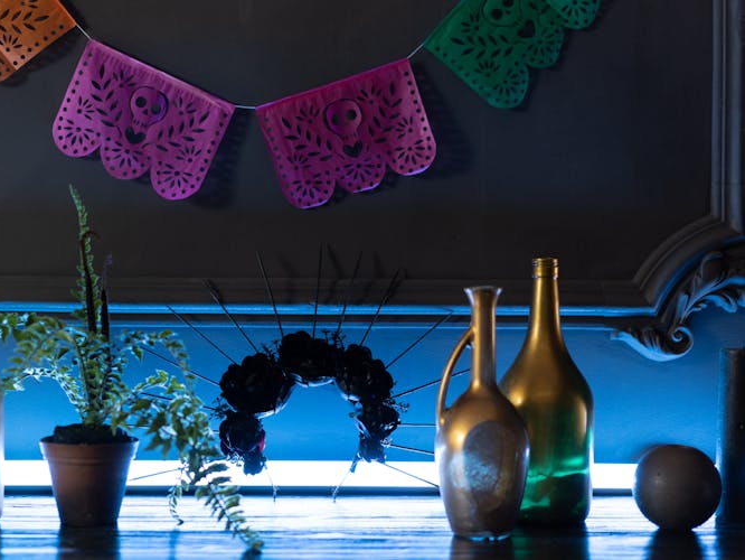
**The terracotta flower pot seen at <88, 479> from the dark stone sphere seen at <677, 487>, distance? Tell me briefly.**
Around 0.65 m.

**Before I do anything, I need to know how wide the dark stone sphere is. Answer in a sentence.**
That'd be about 0.10 m.

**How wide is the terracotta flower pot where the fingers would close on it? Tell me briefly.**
Just about 0.09 m.

